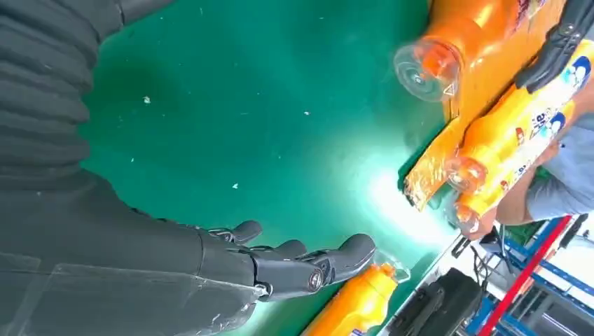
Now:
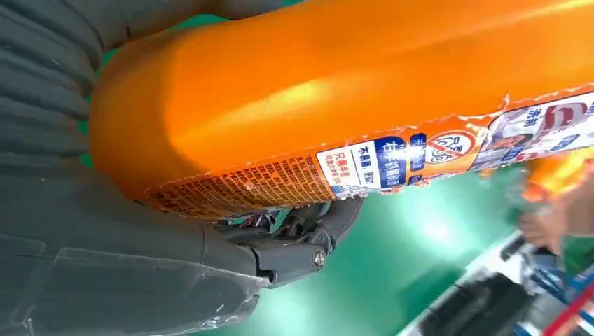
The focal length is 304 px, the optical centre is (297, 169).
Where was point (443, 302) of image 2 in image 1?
[406, 308]
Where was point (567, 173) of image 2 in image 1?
[489, 194]
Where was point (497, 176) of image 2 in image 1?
[434, 201]
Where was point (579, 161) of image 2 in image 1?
[497, 184]
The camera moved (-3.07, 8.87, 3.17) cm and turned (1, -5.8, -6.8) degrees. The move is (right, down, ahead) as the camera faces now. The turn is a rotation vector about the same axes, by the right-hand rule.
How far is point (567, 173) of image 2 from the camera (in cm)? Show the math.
Match in image 1: (489, 194)
Lens distortion: small
With the camera's turn undone = (489, 194) rotated by (-1, 5.8, 6.8) degrees = (530, 228)
Shift in y = 228 - 173 = 55 px
Pixels from centre = 228 - 169 = 59 px
Depth = (focal length * move down - pixels from centre * move ahead) / shift = (304 * 8.87 - 59 * 3.17) / 55 = (2696.48 - 187.03) / 55 = 2509.45 / 55 = 45.6 cm
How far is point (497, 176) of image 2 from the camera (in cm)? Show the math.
Match in image 1: (434, 201)
Lens distortion: small
With the camera's turn undone = (434, 201) rotated by (-1, 5.8, 6.8) degrees = (468, 227)
Shift in y = 227 - 176 = 51 px
Pixels from centre = 227 - 169 = 58 px
Depth = (focal length * move down - pixels from centre * move ahead) / shift = (304 * 8.87 - 58 * 3.17) / 51 = (2696.48 - 183.86) / 51 = 2512.62 / 51 = 49.3 cm
